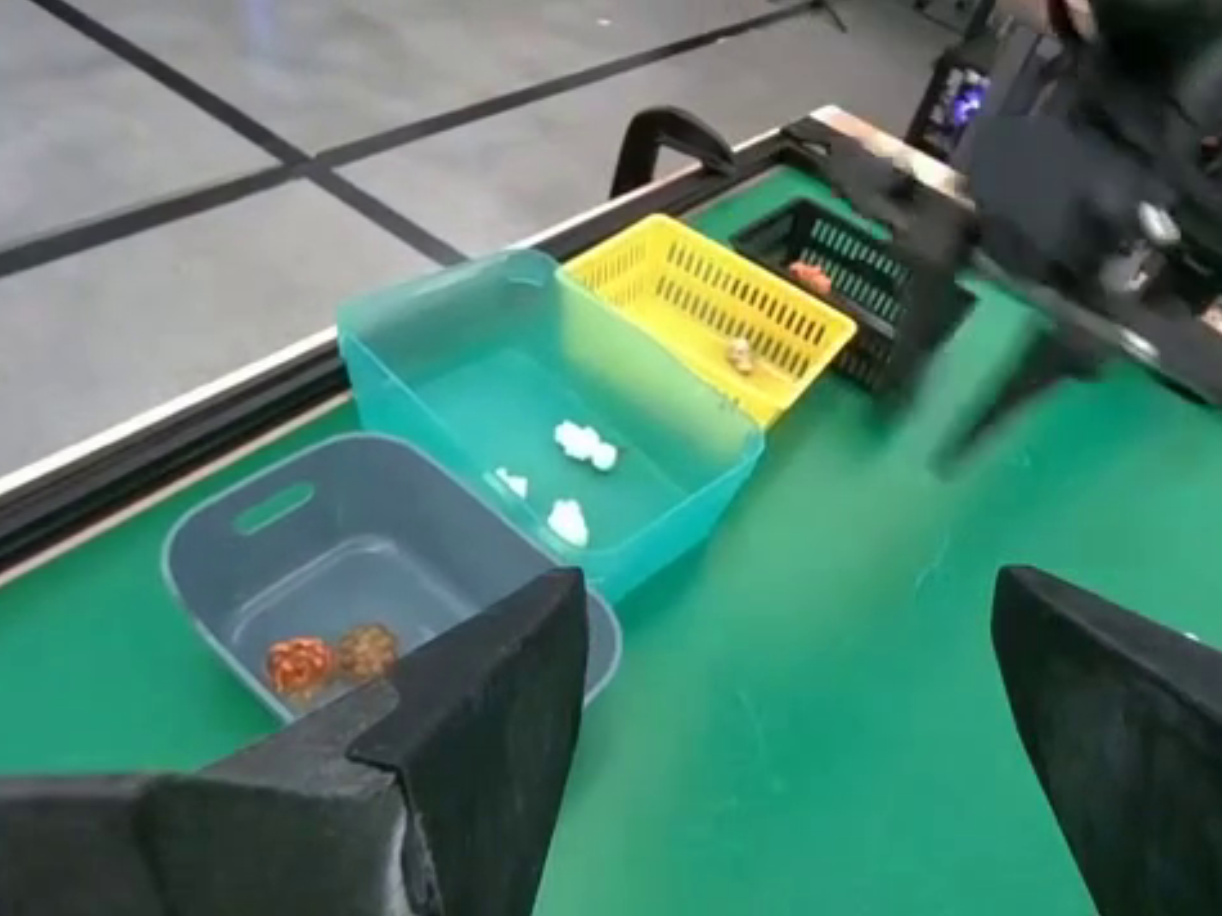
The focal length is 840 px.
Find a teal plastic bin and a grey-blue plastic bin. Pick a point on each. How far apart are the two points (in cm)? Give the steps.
Teal plastic bin: at (487, 353), depth ≈ 49.1 cm
Grey-blue plastic bin: at (343, 541), depth ≈ 37.2 cm
Gap across the image ≈ 10.5 cm
Depth gap = 49.1 - 37.2 = 11.9 cm
Total distance = √(gap across the image² + depth gap²) = √(10.5² + 11.9²) = 15.9 cm
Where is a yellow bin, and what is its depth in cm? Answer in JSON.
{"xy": [703, 299], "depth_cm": 56.0}
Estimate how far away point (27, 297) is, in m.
1.381
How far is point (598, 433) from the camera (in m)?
0.480
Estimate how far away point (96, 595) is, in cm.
33.5
